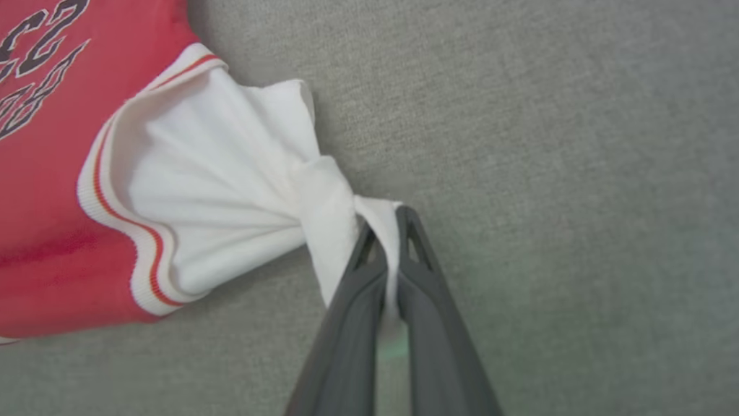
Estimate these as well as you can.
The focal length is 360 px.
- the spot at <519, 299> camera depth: 11.4 centimeters
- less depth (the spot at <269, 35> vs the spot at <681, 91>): the spot at <681, 91>
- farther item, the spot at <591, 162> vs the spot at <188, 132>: the spot at <188, 132>
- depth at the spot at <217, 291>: 14.4 centimeters
